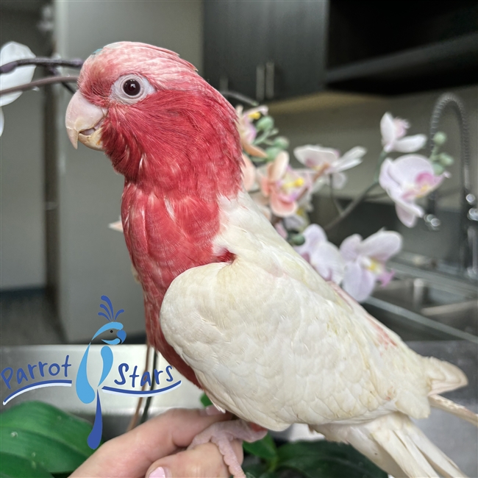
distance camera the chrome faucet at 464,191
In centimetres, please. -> roughly 114.4 cm
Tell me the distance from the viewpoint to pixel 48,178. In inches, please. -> roughly 19.5 in
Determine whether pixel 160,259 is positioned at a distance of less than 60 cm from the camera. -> yep
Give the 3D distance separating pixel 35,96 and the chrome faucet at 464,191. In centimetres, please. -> roughly 94.1 cm
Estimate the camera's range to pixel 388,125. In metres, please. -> roughly 0.567 m
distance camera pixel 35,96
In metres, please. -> roughly 0.492 m
